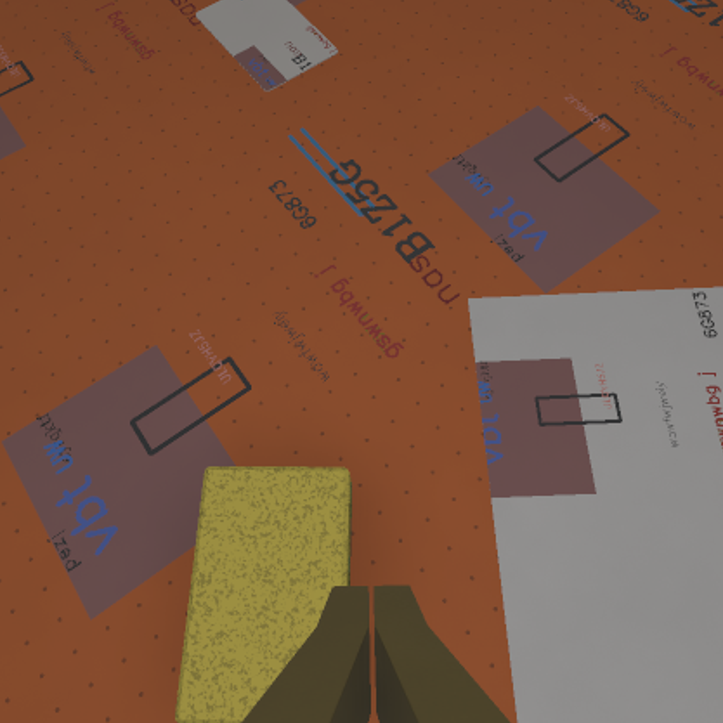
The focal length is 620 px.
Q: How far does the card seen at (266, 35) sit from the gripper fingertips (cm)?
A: 36.5cm
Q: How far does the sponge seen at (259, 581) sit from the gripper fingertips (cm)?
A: 10.8cm
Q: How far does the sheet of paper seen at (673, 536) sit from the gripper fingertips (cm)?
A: 17.8cm
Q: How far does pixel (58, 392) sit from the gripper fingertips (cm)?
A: 22.0cm
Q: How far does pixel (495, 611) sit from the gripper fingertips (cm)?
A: 13.2cm
